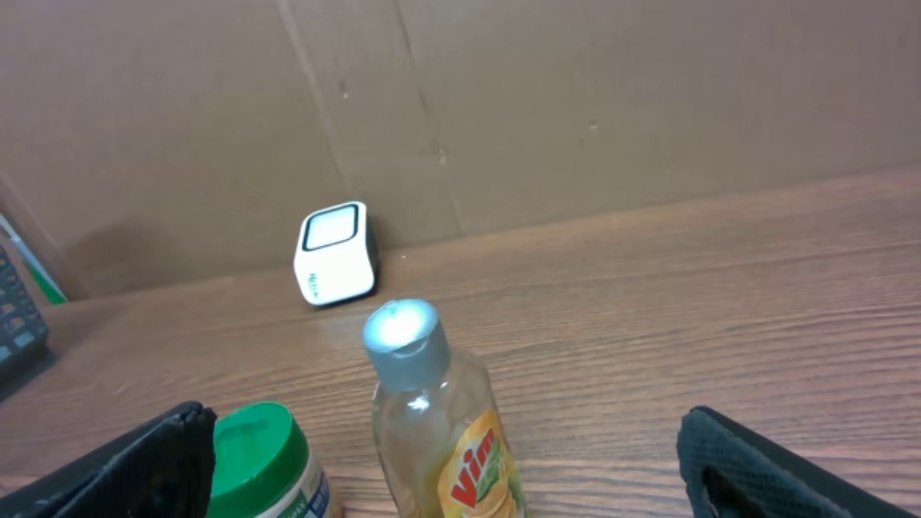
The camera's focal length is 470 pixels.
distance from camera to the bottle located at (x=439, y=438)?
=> Depth: 18.6 cm.
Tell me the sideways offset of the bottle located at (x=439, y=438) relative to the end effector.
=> 0.7 cm left.
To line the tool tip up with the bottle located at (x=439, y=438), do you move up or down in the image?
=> Shift down.
